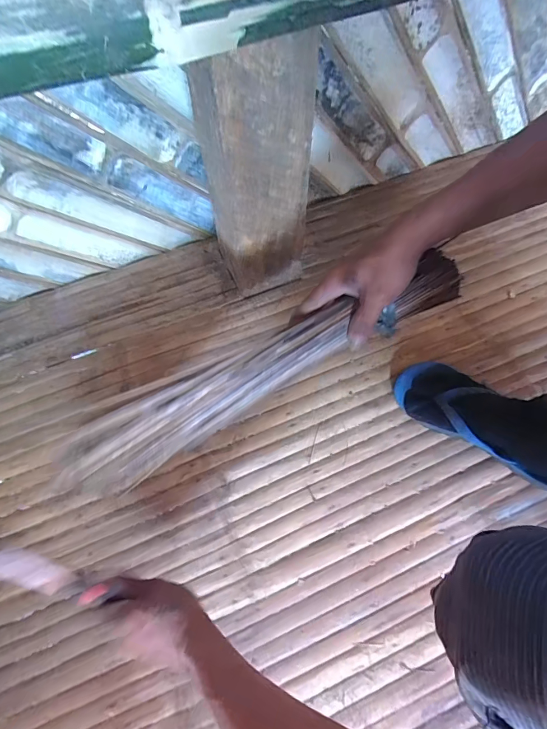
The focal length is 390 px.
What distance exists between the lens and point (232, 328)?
66.7 cm

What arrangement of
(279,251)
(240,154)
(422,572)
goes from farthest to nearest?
(279,251), (422,572), (240,154)

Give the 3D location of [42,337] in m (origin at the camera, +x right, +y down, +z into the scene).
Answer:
(-0.393, -0.045, 0.657)

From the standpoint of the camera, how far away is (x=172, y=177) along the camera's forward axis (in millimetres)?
610

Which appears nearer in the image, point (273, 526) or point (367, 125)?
point (273, 526)

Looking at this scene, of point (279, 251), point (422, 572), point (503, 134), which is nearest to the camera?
point (422, 572)

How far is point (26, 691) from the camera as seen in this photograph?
0.463 m

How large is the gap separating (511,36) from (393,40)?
25.1 centimetres

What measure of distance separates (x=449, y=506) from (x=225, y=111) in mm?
562

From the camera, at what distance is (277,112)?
1.399 feet

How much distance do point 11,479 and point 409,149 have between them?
91.3 centimetres

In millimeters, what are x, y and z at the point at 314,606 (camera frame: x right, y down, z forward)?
(52, 308, 493)

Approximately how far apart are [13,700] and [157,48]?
69.1 cm

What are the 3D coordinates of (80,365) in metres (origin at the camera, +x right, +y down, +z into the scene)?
(-0.319, 0.002, 0.641)

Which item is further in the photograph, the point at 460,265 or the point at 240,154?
the point at 460,265

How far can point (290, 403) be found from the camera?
0.603 metres

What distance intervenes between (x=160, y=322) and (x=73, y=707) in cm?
52.5

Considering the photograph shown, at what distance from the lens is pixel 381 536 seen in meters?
0.526

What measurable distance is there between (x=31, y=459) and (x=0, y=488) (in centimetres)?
5.4

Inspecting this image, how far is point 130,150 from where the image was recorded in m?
0.549

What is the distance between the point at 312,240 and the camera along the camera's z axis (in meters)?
0.743

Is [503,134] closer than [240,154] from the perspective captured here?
No

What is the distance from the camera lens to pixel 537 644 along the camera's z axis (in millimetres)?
218
